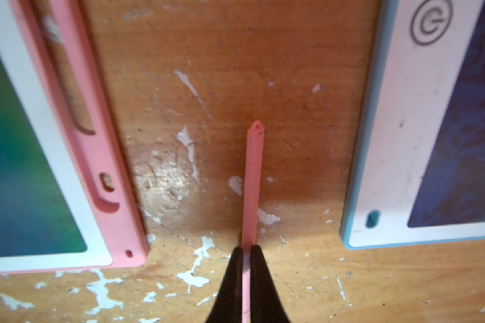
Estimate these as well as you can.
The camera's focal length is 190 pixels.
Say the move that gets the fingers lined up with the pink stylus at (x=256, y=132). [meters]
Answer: right by 0.002 m / up by 0.060 m
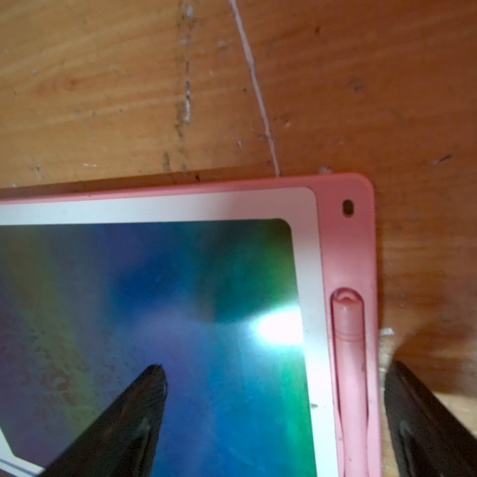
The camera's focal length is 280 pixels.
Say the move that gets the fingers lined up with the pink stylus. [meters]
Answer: right by 0.021 m / up by 0.025 m
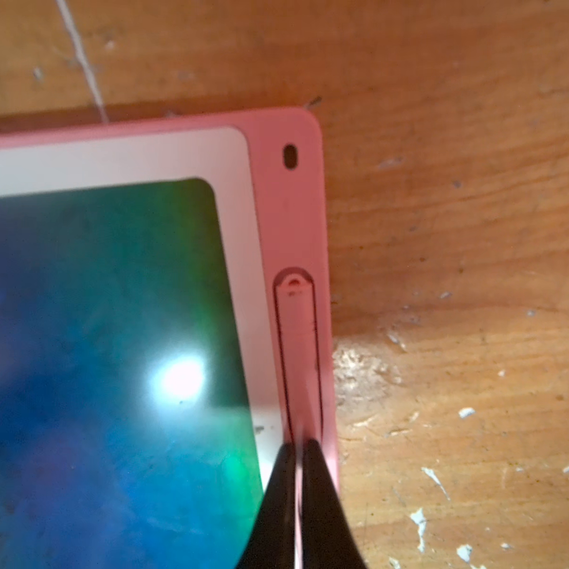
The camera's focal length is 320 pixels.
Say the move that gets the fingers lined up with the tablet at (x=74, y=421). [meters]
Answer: left by 0.068 m / up by 0.011 m
